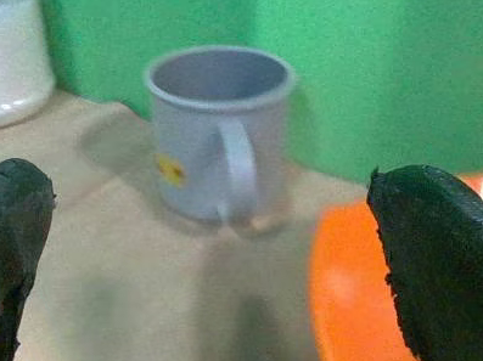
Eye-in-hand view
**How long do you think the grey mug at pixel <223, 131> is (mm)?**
close to 110 mm

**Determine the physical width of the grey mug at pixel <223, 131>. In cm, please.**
Maybe 7.4 cm.

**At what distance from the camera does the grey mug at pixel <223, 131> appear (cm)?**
About 24.5 cm.

